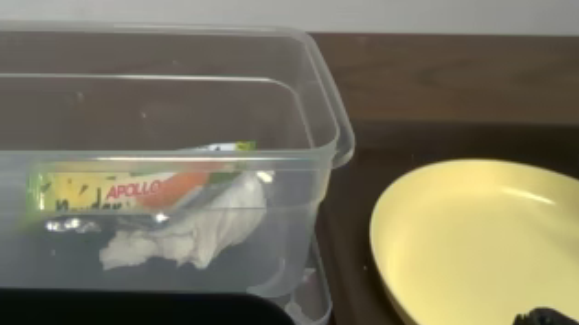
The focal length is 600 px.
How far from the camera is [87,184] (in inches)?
9.69

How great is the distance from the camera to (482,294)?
335 millimetres

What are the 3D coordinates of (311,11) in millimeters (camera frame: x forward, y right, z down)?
(606, 21, -154)

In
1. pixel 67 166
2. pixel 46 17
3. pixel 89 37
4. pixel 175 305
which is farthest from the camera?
pixel 46 17

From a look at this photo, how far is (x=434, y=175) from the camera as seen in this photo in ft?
1.306

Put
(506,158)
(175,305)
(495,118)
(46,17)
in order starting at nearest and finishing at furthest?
(175,305)
(506,158)
(495,118)
(46,17)

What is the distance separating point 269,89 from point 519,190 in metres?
0.179

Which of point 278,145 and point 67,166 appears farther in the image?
point 278,145

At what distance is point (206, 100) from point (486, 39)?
1.299 ft

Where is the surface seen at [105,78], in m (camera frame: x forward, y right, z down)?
(0.350, -0.111, -0.051)

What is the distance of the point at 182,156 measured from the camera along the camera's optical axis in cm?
24.3

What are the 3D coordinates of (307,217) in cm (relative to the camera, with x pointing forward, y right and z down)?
(28.1, 0.8, 2.5)

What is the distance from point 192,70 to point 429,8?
357 millimetres

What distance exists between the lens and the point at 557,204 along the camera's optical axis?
15.72 inches

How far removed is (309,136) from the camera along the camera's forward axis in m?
0.304

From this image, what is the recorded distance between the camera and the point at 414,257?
1.151 feet

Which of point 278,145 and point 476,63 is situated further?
point 476,63

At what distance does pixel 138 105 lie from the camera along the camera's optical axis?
1.194ft

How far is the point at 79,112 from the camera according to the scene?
0.361m

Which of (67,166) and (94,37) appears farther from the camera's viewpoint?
(94,37)

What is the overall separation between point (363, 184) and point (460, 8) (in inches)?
12.39

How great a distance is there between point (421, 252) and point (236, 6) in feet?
1.108

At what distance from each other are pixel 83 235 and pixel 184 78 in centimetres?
12.8
